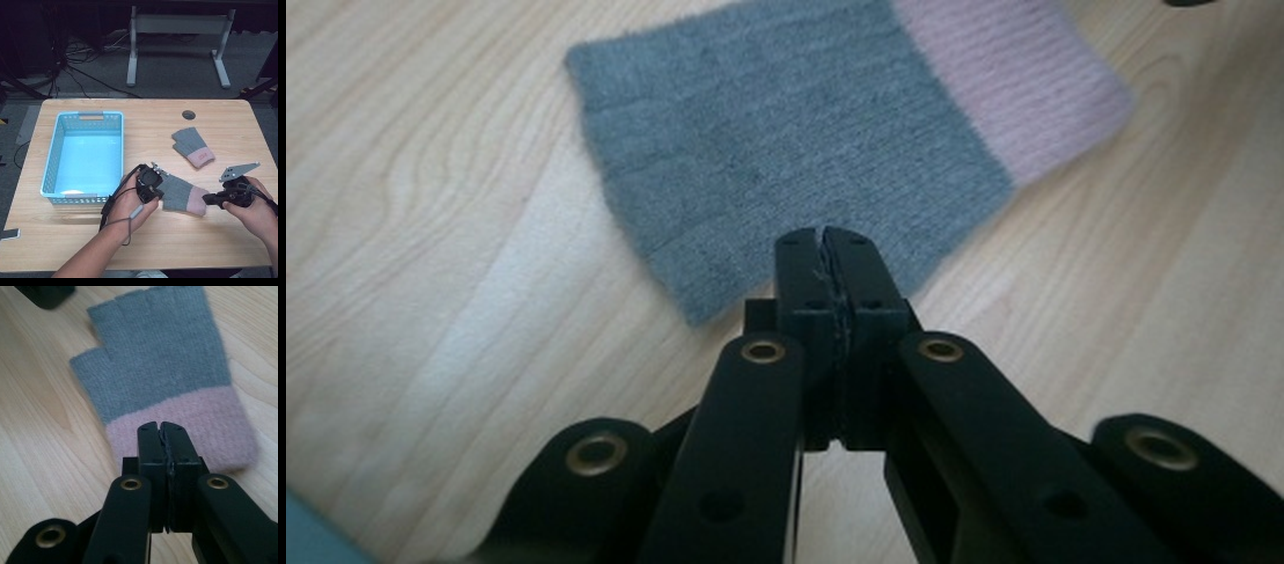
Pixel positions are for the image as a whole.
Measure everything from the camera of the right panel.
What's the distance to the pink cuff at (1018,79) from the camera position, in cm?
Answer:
16.3 centimeters
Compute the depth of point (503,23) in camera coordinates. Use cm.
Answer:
15.7 centimeters
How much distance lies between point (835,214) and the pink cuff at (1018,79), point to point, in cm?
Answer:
7.7 centimeters
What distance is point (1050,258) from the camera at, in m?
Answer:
0.163 meters
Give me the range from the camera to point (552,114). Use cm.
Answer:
15.2 centimeters
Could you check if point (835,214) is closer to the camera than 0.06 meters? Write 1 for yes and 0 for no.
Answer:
0
